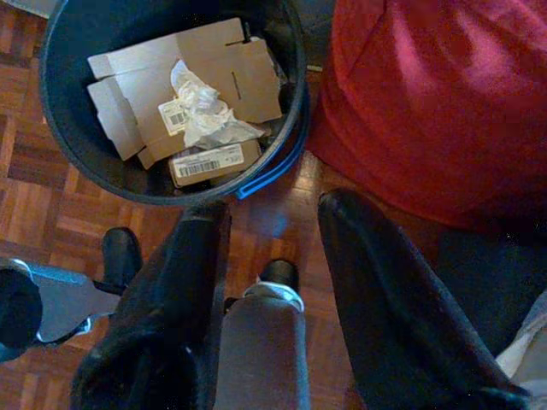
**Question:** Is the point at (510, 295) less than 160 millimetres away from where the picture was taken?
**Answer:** no

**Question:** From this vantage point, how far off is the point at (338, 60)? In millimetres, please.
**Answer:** Roughly 335 millimetres from the viewpoint.

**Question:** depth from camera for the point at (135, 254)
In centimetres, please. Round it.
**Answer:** About 65 centimetres from the camera.

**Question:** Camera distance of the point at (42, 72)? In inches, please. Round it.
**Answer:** The depth is 15 inches.

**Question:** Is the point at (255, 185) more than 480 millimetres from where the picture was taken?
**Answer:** no

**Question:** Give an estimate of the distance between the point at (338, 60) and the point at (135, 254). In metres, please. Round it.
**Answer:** That's roughly 0.51 metres.

